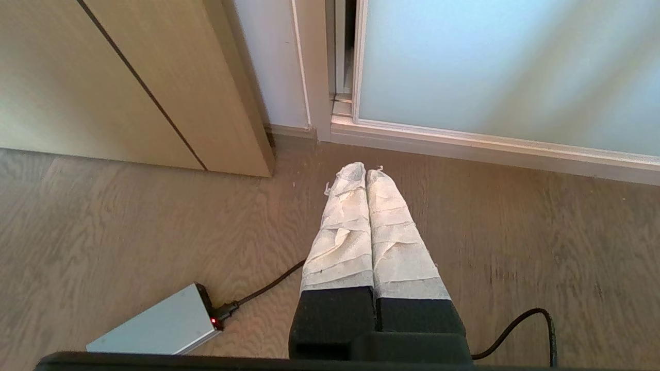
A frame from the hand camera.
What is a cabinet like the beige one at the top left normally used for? It is used for storing things.
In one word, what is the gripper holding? Nothing
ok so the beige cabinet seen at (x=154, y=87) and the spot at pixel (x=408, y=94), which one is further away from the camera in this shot The spot at pixel (x=408, y=94) sits farther back.
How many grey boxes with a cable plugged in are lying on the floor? Just one
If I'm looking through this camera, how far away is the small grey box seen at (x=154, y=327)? Somewhere near 24.9 in.
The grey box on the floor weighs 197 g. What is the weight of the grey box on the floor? 197 g
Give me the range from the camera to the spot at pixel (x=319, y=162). Maybe 33.0 in.
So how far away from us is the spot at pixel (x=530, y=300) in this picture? The camera is 27.3 in from the spot at pixel (x=530, y=300).
